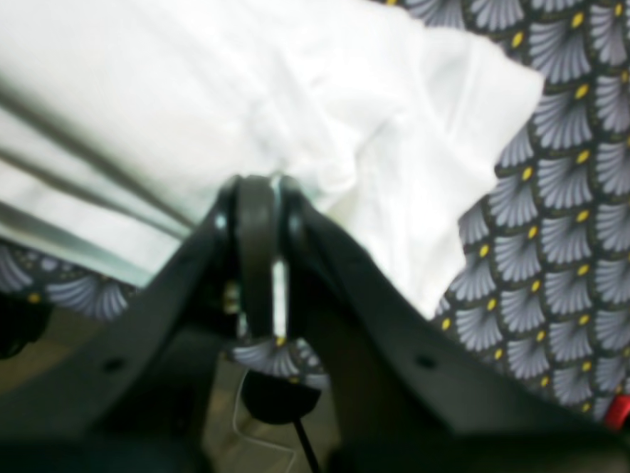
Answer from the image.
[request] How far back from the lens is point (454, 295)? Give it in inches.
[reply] About 7.7 in
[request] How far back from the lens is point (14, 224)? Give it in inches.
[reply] About 4.8 in
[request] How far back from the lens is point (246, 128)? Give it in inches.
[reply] About 5.0 in
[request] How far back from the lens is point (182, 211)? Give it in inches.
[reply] About 5.0 in
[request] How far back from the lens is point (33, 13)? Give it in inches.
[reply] About 3.9 in
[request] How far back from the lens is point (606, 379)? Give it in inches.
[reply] About 9.5 in
